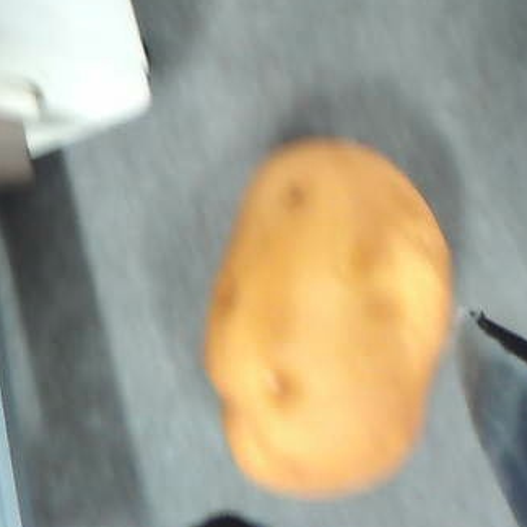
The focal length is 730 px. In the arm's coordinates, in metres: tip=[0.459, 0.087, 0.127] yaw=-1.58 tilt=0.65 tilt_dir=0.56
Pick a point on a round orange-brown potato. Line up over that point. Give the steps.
Round orange-brown potato: at (331, 309)
Where the gripper would land: (300, 322)
Offset right in the image ≈ 0.008 m
Offset up in the image ≈ 0.003 m
Image right, in the arm's axes = (cos(yaw), sin(yaw)) = (cos(-1.58), sin(-1.58)) = (-0.009, -1.000)
Image up, in the arm's axes = (-sin(yaw), cos(yaw)) = (1.000, -0.009)
Move = offset right · image right + offset up · image up = 0.008 · (-0.009, -1.000) + 0.003 · (1.000, -0.009) = (0.003, -0.008) m
Target = tip + move = (0.459, 0.087) + (0.003, -0.008) = (0.462, 0.079) m
Distance to move = √(0.003² + (-0.008)²) = 0.009 m
Lined up before moving (within 0.02 m)? 0.009 < 0.02, so yes
